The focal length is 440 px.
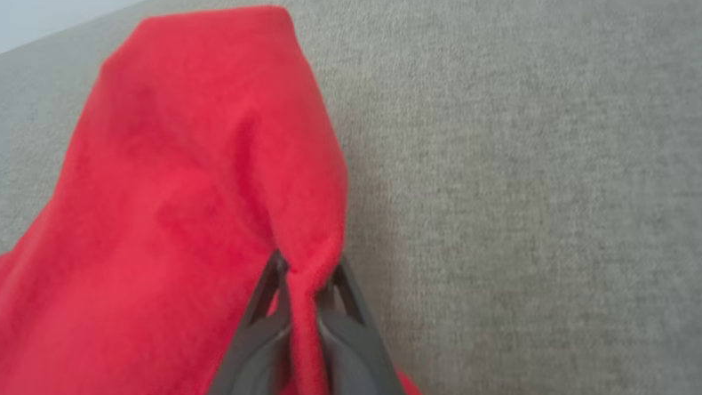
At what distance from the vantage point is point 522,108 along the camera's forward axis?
0.15 meters

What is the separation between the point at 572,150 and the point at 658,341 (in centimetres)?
5.7

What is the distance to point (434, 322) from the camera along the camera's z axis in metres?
0.12

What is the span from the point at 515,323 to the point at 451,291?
18 millimetres

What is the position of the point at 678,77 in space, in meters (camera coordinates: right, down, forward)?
(0.099, -0.036, 0.137)

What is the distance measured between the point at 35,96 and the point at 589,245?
1.078ft

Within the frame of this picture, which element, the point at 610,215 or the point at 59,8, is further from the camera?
the point at 59,8

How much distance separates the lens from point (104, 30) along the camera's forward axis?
316 mm

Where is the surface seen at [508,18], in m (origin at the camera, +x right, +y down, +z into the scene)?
(0.061, -0.069, 0.174)

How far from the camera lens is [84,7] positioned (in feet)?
1.72

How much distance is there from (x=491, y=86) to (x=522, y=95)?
0.036 feet

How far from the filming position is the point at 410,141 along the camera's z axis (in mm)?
154

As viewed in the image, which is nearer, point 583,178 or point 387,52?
point 583,178

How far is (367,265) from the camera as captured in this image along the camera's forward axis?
0.439 feet

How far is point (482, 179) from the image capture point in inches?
5.42

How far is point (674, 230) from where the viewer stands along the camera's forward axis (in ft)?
0.38

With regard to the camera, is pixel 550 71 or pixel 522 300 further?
pixel 550 71

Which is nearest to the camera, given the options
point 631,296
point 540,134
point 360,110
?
point 631,296

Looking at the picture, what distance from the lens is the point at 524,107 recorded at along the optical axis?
14.8cm

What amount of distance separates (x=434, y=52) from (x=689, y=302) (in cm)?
11.8

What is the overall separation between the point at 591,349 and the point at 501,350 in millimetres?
20

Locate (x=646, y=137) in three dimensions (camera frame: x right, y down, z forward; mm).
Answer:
(85, -17, 130)

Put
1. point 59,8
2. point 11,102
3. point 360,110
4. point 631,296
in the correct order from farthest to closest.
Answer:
1. point 59,8
2. point 11,102
3. point 360,110
4. point 631,296
